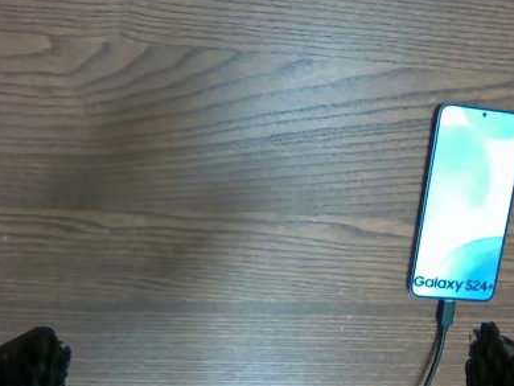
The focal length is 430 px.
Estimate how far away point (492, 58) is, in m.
0.338
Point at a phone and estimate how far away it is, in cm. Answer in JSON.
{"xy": [477, 134], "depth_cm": 33.6}
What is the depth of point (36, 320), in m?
0.328
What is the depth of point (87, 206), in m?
0.319
